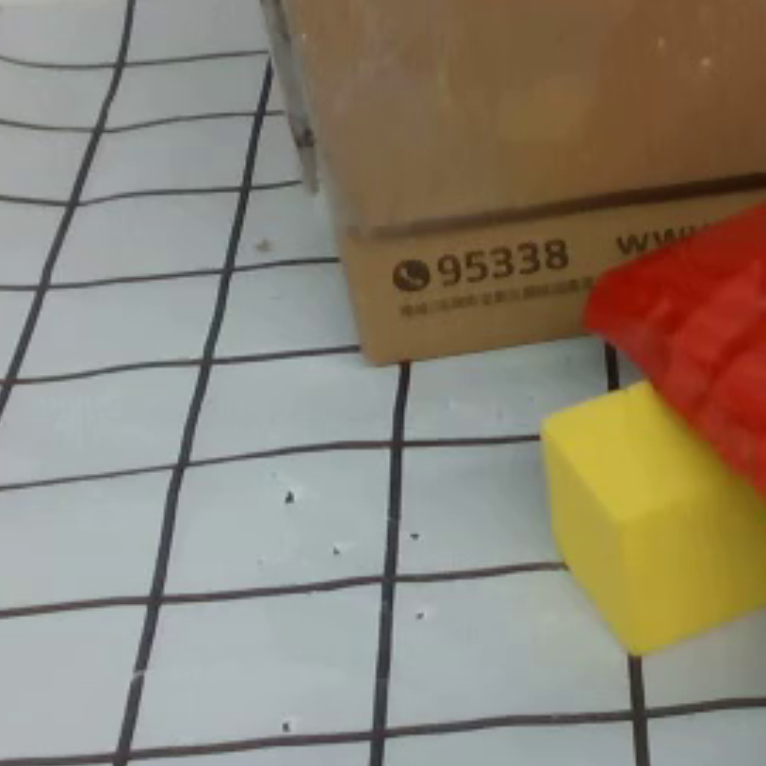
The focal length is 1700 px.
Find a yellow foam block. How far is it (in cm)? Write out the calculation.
Location: (662, 515)
Edge pixels: (580, 405), (728, 620)
Apparent size = √((728 - 580)² + (620 - 405)²) = 261 px
Actual size ≈ 4.9 cm
Distance = focal length · actual size / apparent size = 1700 · 4.9 / 261 = 31.9 cm
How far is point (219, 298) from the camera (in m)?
0.427
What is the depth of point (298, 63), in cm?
34.4
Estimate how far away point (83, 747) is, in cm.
31.9
